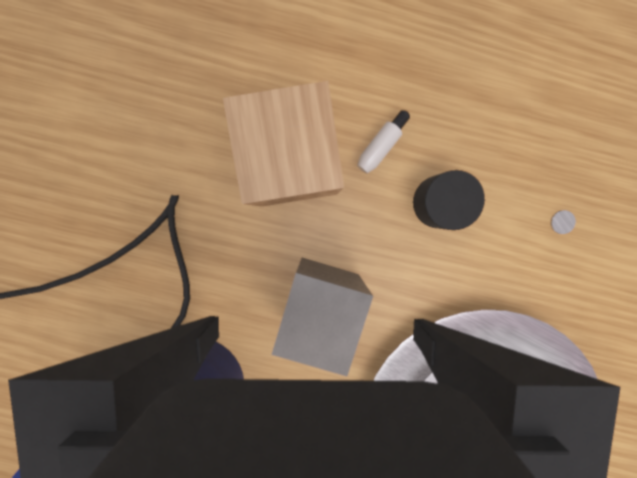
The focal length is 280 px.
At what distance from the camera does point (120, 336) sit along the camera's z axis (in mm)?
225

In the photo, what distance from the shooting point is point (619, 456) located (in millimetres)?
235

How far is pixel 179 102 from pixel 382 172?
159 millimetres

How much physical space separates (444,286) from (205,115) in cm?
22.3

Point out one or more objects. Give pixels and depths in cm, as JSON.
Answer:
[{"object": "coin", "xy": [562, 222], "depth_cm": 21.6}, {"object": "plug", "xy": [382, 142], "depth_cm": 19.9}, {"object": "cylinder", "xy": [449, 200], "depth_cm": 19.1}, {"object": "block", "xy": [323, 317], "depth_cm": 16.3}]

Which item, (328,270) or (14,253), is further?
(14,253)

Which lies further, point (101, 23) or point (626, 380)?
point (626, 380)

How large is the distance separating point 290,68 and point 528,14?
17.6 cm

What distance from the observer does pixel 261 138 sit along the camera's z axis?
0.156 m

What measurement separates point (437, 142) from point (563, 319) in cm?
17.1

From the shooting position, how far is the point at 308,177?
15.8 centimetres

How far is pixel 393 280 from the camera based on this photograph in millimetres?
222

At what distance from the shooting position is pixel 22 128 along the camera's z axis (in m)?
0.211

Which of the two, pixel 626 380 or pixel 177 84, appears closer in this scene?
pixel 177 84

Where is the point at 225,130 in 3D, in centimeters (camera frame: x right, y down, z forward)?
(-6.9, -8.0, 21.2)

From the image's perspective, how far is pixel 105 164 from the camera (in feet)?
0.701

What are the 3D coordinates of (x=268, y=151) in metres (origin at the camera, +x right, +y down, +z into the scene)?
(-0.028, -0.048, 0.157)

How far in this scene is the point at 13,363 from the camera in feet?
0.745
